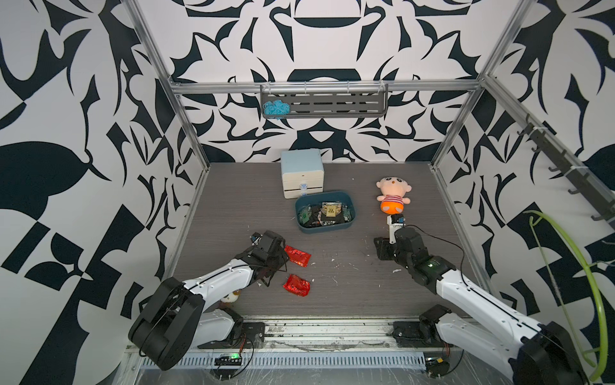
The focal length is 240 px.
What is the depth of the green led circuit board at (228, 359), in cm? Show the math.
True size ≈ 8.3 cm
Opposite edges: (214, 359), (242, 359)
Apparent size = 242 - 214 = 28 px
Distance from the camera = focal length · true size / apparent size = 240 · 8.3 / 28 = 71.1 cm
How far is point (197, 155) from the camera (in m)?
1.181
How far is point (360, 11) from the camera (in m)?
0.765
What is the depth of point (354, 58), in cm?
87.9
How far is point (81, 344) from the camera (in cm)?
58.5
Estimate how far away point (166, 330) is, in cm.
43.0
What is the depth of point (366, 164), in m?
1.258
